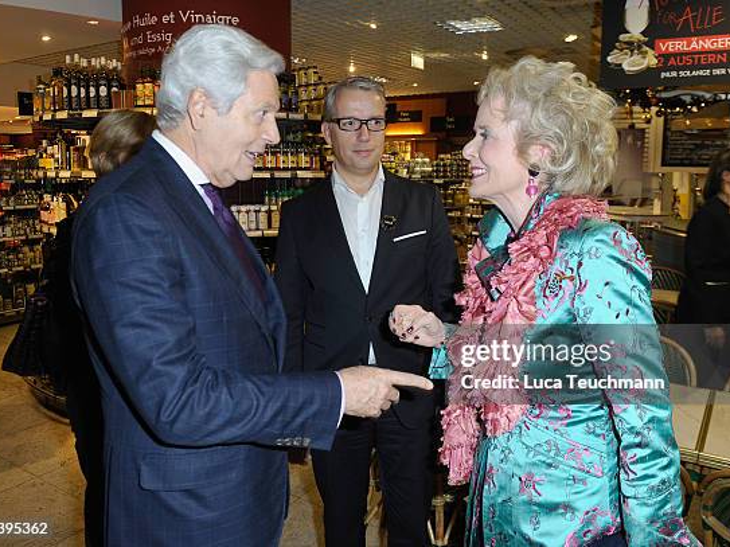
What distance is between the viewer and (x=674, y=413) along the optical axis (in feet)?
8.11

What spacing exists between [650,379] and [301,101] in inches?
180

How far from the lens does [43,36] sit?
7.12 m

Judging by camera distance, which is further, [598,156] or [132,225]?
[598,156]

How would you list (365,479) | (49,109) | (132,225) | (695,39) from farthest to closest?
(49,109)
(695,39)
(365,479)
(132,225)

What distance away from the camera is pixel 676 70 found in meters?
4.73

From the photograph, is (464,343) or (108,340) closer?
(108,340)

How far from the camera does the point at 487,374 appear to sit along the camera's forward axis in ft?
5.38

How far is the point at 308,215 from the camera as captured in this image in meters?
2.54

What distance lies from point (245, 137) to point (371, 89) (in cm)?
123

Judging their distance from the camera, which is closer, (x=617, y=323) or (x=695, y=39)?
(x=617, y=323)

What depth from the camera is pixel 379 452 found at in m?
2.44

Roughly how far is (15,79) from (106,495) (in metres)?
13.9

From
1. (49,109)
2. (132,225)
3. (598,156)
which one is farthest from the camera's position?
(49,109)

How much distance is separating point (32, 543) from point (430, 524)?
203 centimetres

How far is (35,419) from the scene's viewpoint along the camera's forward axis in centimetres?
500

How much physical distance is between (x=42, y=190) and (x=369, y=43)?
513cm

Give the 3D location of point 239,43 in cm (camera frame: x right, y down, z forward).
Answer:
(-29, -54, 145)

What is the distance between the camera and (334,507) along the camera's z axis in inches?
96.5

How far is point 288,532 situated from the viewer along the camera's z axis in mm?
3305

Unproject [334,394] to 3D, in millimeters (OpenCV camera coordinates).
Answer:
(-70, 274, 1410)

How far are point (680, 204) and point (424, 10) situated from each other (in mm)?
5180

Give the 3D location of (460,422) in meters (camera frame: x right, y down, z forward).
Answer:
(0.27, 0.43, 1.77)
